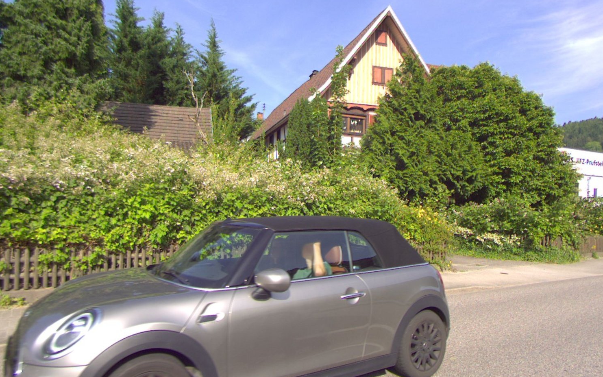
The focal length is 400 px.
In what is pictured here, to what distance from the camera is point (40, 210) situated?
17.9 ft

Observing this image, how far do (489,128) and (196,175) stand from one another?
15462 mm

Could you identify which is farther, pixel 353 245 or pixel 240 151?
pixel 240 151

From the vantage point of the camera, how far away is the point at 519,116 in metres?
18.2

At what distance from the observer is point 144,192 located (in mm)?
6252

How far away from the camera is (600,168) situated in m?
42.2

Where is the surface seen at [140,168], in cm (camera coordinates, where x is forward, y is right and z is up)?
(709, -292, 34)

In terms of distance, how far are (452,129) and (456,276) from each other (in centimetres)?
1577

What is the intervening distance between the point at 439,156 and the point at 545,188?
4987mm

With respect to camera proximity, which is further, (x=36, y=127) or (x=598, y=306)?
(x=36, y=127)

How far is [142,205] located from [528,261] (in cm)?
1098

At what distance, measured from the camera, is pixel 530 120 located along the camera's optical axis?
18.7 metres

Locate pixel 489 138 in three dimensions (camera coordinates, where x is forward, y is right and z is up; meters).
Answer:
(18.44, 8.28, 2.10)

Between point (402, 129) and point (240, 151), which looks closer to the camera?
point (240, 151)

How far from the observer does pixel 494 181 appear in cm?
1843

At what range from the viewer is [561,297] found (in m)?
7.53

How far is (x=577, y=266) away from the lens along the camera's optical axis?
11.7 meters

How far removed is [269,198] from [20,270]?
421 centimetres

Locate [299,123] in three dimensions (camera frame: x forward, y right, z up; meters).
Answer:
(12.93, -0.08, 2.00)

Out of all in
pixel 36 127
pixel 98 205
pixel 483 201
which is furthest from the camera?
pixel 483 201

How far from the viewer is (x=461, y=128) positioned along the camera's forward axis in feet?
63.0

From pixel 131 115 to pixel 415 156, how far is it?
14.5 m

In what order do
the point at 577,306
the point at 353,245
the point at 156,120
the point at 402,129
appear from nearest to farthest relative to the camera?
the point at 353,245
the point at 577,306
the point at 402,129
the point at 156,120
